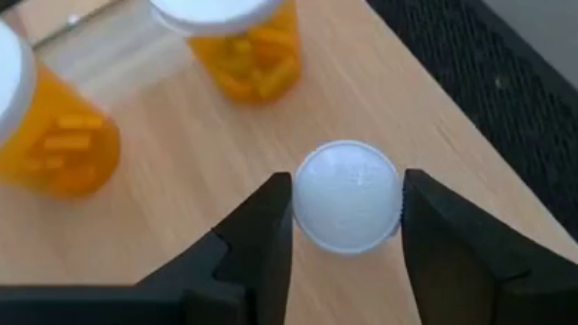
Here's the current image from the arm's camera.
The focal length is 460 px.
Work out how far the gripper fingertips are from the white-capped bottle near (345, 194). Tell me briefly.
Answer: Distance is 0.3 centimeters.
